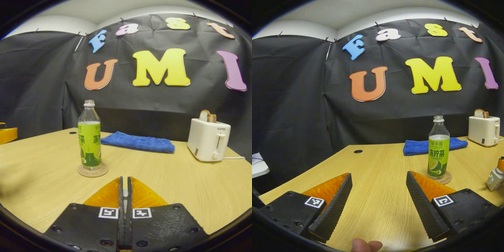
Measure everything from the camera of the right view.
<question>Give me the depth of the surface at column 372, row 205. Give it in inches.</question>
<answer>7.5</answer>
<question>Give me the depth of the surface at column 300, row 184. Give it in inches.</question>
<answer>10.2</answer>
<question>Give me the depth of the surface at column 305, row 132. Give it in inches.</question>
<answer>26.3</answer>
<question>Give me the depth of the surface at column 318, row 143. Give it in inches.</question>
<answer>29.1</answer>
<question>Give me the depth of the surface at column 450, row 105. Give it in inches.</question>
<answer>21.9</answer>
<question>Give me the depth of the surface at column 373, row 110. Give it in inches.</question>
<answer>27.9</answer>
